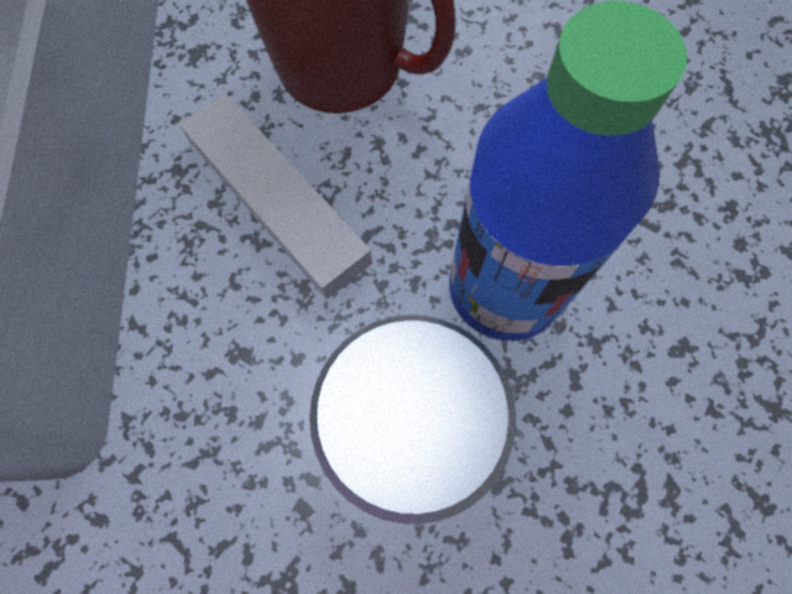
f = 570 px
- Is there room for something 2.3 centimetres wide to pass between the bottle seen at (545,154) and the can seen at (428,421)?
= No
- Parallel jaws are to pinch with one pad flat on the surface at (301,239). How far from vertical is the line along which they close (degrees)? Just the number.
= 0
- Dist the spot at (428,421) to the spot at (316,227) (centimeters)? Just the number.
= 11.1
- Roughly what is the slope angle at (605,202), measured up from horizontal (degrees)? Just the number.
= 63
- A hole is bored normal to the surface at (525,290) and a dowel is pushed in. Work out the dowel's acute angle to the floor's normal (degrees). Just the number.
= 90
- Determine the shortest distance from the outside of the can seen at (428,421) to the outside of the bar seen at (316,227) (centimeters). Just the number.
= 3.1
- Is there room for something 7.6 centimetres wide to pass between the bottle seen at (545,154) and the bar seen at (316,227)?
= No
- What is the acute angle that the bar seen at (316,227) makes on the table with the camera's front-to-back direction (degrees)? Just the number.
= 39
